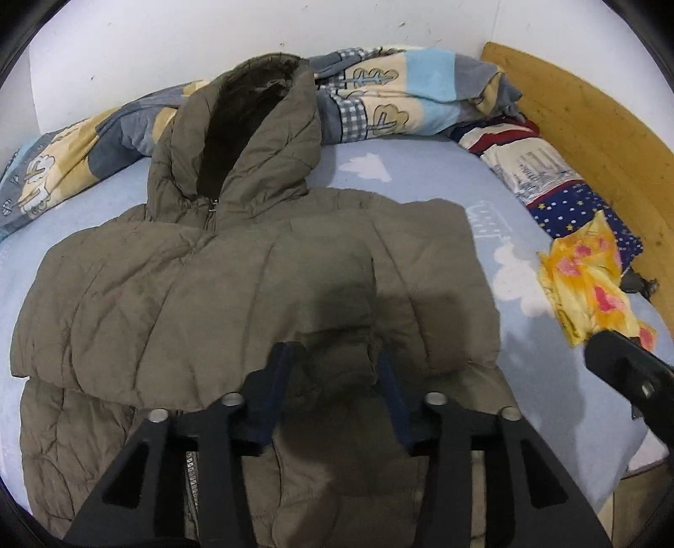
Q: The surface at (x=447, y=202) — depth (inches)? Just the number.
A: 10.5
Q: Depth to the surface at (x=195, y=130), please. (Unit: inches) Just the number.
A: 9.6
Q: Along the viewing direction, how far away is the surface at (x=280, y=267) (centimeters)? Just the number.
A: 16.8
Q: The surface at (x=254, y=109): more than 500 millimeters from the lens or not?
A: no
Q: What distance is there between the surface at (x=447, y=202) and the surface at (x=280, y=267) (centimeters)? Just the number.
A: 20.8
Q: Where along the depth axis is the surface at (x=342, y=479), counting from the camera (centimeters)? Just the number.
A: 13.2
